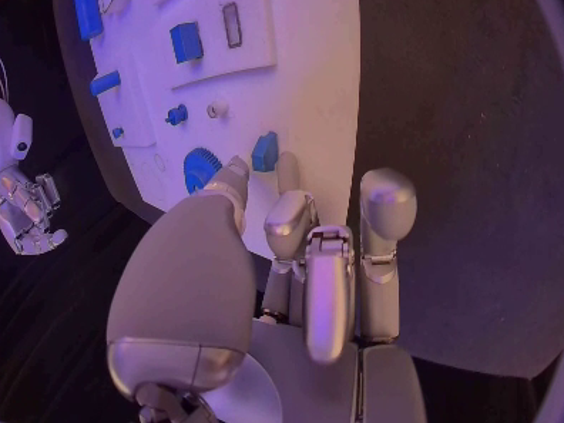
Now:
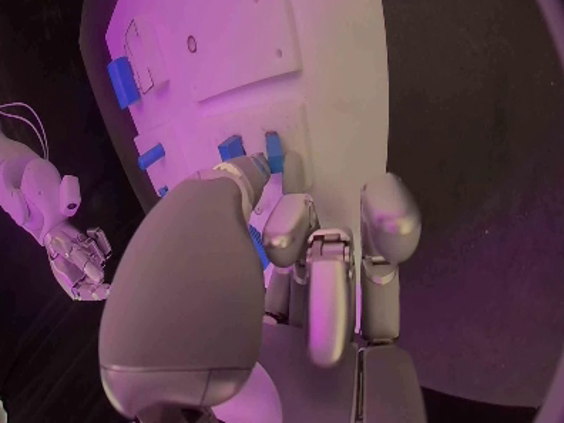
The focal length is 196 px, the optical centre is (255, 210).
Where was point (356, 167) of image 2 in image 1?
[325, 30]
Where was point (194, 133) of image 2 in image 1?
[151, 47]
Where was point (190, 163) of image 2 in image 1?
[145, 88]
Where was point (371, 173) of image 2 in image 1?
[342, 35]
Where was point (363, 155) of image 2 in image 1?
[332, 15]
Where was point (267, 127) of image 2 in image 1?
[224, 2]
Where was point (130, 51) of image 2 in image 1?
out of view
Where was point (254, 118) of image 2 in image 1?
out of view
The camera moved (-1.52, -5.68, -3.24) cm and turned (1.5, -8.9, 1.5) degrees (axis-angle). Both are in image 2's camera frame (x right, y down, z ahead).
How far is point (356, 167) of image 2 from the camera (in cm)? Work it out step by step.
Same point in image 1: (325, 30)
Lens distortion: too large to triangulate
Depth by eye ≈ 11.4 cm
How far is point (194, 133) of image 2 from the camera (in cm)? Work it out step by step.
Same point in image 1: (151, 47)
Lens distortion: too large to triangulate
Depth by eye ≈ 20.8 cm
